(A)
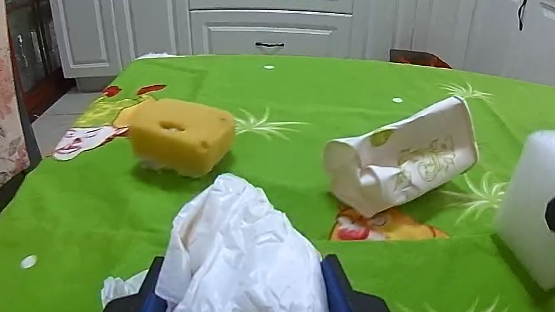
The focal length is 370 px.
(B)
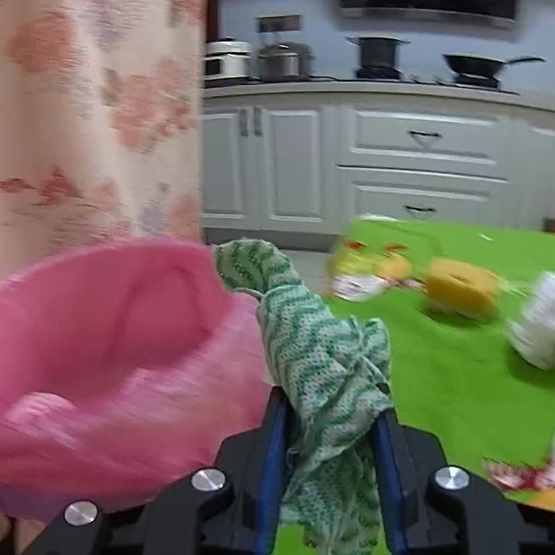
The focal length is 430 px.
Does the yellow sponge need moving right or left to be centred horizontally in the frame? left
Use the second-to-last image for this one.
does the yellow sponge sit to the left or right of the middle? left
